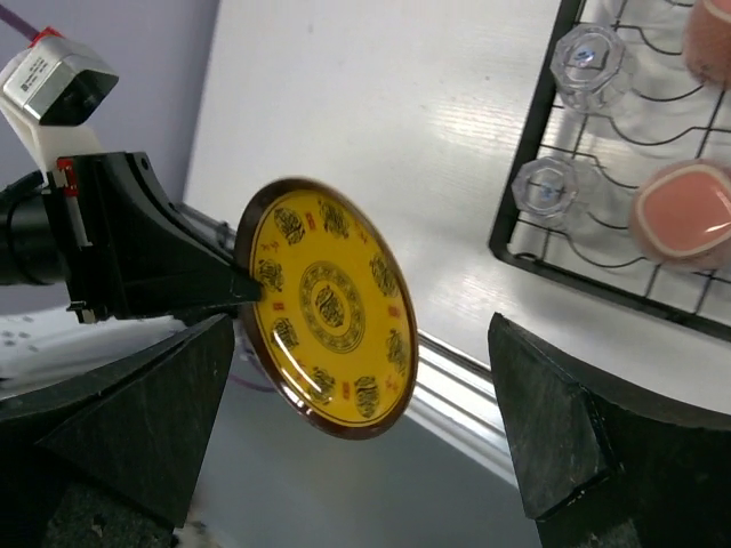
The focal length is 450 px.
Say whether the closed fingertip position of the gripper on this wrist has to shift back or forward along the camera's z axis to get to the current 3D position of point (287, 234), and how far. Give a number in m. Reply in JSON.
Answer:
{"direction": "forward", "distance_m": 0.123}

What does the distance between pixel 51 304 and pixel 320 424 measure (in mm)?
647

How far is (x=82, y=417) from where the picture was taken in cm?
7.4

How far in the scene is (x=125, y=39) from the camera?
66.9 cm

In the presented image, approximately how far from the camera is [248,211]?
0.272 meters

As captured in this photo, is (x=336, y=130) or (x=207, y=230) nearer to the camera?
(x=336, y=130)

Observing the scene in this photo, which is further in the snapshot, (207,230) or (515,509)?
(207,230)

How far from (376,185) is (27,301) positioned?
22.46 inches

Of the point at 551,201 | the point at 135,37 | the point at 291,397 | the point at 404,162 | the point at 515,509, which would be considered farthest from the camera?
the point at 135,37

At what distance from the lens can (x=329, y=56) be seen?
588 millimetres

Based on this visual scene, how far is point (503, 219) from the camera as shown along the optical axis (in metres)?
0.407

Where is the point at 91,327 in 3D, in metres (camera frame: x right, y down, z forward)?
(-0.321, 0.063, 0.506)

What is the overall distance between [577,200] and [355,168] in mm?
274

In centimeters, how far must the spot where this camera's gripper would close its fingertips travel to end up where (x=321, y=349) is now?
13.6

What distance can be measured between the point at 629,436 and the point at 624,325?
38.1cm

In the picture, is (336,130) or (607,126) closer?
(607,126)

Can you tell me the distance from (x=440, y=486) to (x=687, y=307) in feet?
1.050

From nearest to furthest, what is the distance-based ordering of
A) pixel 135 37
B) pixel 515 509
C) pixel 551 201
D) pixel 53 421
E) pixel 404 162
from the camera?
pixel 53 421, pixel 551 201, pixel 515 509, pixel 404 162, pixel 135 37

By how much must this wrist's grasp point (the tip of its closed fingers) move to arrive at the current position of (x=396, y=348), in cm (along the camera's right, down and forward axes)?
(1.7, 2.0, 7.7)

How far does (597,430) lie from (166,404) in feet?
0.297

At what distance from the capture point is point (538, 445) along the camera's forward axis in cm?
10.3

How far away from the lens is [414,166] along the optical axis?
20.42 inches

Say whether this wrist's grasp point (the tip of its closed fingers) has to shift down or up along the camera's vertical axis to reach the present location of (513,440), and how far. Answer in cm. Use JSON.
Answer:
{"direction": "down", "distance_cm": 2.8}

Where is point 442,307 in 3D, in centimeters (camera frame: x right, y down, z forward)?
(7.6, 4.0, 50.4)

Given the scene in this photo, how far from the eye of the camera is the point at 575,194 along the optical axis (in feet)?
1.103

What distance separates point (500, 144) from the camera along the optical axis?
0.458 metres

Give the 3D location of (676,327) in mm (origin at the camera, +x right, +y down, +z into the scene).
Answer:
(255, 46, 375)
